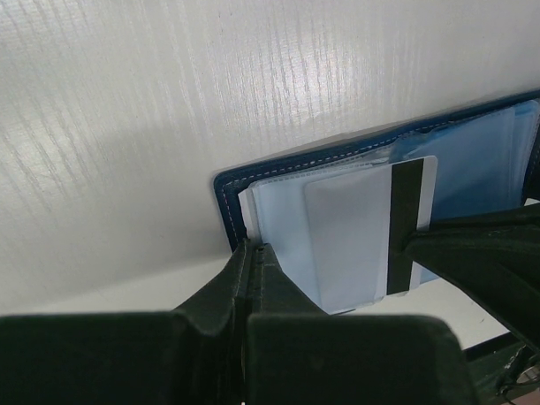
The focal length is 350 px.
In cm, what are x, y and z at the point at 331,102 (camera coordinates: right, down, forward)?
(2.2, -3.6, 12.5)

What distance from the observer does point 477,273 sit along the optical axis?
0.140 m

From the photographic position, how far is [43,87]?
0.098 metres

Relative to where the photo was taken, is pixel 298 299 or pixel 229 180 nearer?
pixel 298 299

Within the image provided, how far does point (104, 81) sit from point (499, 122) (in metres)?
0.152

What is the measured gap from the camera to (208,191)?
0.428 ft

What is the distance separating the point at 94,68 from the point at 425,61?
0.366ft

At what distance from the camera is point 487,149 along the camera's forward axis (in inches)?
5.88

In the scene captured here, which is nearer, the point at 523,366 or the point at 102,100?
the point at 102,100

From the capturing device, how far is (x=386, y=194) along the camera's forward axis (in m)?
0.143

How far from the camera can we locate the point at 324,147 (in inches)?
5.29

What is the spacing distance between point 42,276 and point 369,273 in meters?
0.140

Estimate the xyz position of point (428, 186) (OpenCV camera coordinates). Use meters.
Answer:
(0.067, -0.007, 0.146)

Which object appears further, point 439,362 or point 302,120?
point 302,120

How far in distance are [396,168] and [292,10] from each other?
0.071 meters

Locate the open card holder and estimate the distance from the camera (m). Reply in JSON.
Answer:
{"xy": [324, 153], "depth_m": 0.134}

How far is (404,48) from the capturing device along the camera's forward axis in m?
0.121

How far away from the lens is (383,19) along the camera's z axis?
11.4 centimetres
